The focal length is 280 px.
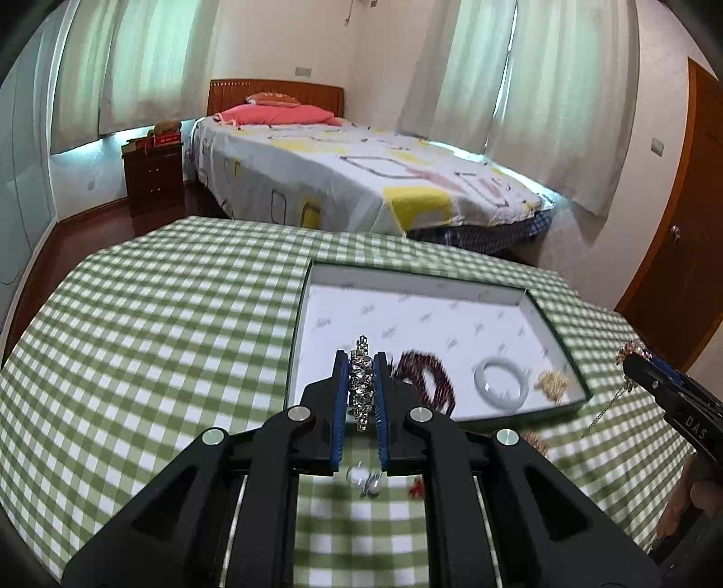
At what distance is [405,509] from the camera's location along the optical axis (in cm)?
16.0

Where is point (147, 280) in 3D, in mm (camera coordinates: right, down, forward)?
(-298, -16, 305)

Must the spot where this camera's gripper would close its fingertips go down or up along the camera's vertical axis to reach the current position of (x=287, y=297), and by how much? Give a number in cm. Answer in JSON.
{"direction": "up", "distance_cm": 2.8}

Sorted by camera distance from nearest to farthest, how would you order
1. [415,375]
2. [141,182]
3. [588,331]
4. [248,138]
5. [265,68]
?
[415,375]
[588,331]
[248,138]
[141,182]
[265,68]

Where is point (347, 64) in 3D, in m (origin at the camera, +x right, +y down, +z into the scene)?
(-0.145, -2.341, 2.165)

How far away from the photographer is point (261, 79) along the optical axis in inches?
69.27

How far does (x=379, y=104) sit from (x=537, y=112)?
57.20 inches

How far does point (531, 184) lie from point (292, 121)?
1.674 m

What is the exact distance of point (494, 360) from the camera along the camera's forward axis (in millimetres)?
292

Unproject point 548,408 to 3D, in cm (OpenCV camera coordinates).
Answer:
(18.1, 11.3, 20.7)

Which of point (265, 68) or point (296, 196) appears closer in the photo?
point (296, 196)

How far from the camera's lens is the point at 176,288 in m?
0.305

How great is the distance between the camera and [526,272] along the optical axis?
0.562 meters

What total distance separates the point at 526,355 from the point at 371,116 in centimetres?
257.9

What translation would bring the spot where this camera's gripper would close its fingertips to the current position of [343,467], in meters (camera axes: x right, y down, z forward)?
(-0.014, 0.101, 0.053)

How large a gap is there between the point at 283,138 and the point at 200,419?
1.120 metres

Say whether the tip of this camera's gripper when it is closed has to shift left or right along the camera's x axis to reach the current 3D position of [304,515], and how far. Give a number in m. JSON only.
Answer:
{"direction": "left", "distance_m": 0.040}

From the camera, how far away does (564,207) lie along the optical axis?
1.318m

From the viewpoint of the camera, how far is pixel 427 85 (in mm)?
1622

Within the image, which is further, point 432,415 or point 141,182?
point 141,182

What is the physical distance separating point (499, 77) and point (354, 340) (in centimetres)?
195.2

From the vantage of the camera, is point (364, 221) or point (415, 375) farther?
point (364, 221)

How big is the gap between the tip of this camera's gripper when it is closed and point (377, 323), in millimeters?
191

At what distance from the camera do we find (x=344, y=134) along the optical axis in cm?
141.1

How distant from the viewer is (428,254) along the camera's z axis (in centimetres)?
52.1

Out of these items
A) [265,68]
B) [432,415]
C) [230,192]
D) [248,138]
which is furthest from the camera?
[265,68]
